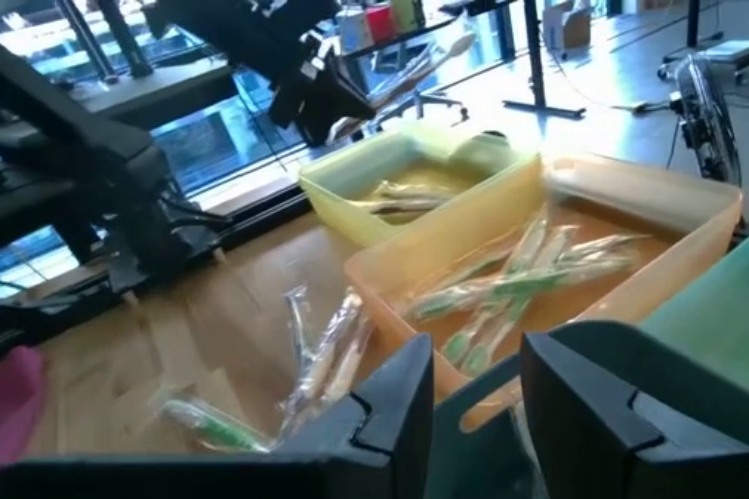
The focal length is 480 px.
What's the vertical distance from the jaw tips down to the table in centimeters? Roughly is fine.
~18 centimetres
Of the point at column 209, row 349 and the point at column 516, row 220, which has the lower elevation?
the point at column 209, row 349
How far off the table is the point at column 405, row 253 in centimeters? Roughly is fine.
~5 centimetres
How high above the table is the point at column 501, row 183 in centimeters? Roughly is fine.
~7 centimetres
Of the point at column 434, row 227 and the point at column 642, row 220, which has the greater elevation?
the point at column 434, row 227
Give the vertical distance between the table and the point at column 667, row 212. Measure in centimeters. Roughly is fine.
~3 centimetres
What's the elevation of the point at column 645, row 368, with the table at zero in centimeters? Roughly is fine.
~7 centimetres
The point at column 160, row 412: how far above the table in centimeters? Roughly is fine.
~0 centimetres
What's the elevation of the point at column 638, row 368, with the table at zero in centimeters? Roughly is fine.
~7 centimetres
